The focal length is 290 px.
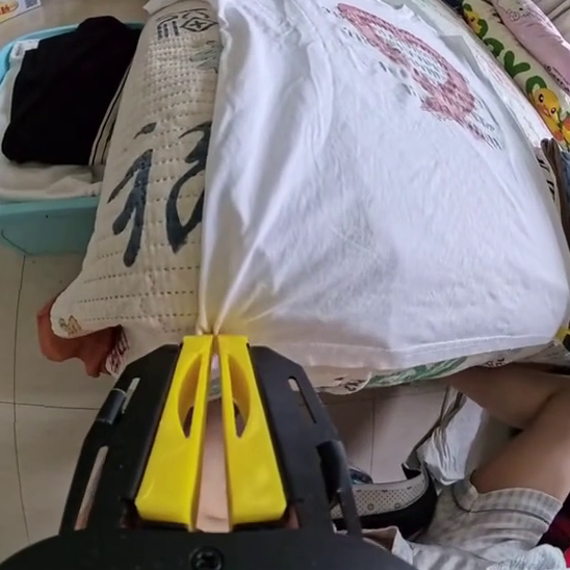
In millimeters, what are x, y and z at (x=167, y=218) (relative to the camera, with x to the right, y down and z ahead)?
(-67, -41, 162)

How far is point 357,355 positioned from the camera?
7.66 inches

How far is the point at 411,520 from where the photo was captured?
384mm

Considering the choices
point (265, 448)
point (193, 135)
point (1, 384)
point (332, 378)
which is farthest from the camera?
point (1, 384)

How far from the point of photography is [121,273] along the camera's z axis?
16.2 cm

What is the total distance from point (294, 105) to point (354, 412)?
0.793m

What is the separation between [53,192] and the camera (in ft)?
1.115

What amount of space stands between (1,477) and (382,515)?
838 millimetres

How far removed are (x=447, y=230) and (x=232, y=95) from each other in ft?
0.631

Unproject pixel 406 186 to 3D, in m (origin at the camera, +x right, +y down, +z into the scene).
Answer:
(0.096, -0.077, 0.219)

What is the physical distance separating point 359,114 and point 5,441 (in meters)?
0.870

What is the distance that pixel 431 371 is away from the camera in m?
0.350

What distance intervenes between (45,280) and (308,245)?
672mm

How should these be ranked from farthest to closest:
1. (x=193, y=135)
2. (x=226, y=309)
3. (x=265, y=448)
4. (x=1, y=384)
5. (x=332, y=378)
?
(x=1, y=384) > (x=332, y=378) > (x=193, y=135) > (x=226, y=309) > (x=265, y=448)

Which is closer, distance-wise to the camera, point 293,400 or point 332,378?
point 293,400

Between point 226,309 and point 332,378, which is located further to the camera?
point 332,378

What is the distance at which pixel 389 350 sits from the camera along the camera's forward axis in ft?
0.654

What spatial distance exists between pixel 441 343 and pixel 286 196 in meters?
0.170

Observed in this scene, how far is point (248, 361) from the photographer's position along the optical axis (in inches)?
4.02

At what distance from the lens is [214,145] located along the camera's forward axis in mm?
167

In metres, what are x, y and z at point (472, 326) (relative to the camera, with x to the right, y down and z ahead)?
(0.174, 0.030, 0.242)

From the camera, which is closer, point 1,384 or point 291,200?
point 291,200

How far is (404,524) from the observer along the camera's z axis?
380mm
